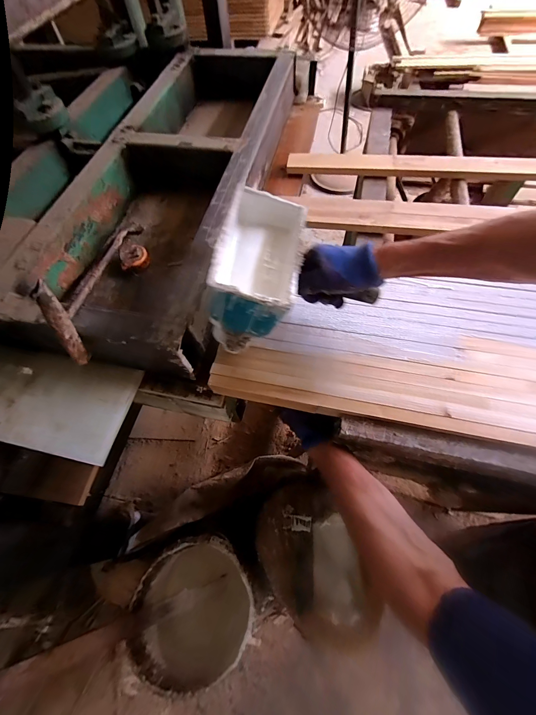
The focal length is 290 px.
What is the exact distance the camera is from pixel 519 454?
0.389 metres

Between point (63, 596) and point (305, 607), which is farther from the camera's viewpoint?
point (63, 596)

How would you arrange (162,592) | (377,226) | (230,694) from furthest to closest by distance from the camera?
(230,694) > (162,592) > (377,226)

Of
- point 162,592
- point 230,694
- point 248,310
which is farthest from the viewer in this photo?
point 230,694

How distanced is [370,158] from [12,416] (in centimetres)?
93.5

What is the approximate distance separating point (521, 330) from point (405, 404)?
0.234m

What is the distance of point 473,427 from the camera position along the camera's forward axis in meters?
0.395

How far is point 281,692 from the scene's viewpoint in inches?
37.30

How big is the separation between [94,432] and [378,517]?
43.5 centimetres

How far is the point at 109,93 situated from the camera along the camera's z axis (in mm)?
815

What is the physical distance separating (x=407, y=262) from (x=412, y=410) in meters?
0.201

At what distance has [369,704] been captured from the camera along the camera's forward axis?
1000 millimetres

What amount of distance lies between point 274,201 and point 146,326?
256mm

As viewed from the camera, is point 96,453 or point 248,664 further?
point 248,664

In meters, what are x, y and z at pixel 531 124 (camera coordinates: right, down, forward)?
(0.773, -0.685, 0.851)

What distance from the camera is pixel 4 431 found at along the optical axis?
1.518 ft

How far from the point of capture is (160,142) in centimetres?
64.2

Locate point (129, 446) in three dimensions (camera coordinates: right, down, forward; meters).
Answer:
(-0.636, 0.409, 1.327)

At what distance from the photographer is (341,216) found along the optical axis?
64.8 cm

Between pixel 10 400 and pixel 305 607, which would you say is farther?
pixel 305 607

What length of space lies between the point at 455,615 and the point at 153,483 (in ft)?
4.036

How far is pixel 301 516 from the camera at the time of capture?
726mm

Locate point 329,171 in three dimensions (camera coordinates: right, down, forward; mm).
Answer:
(158, -476, 740)
